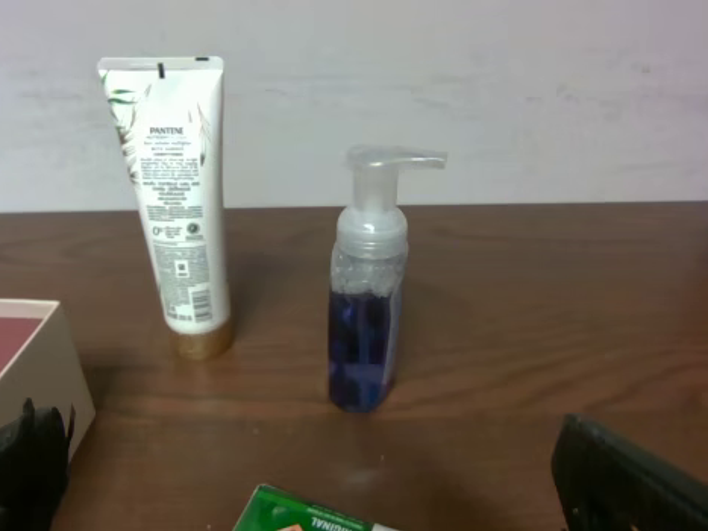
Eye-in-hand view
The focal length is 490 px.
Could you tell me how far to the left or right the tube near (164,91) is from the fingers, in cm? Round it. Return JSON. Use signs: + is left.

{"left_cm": 9}

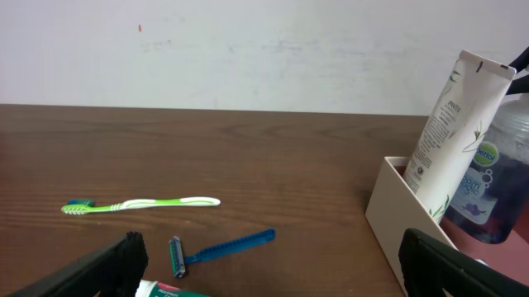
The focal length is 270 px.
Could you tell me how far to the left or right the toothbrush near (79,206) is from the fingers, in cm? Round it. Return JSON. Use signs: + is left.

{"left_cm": 23}

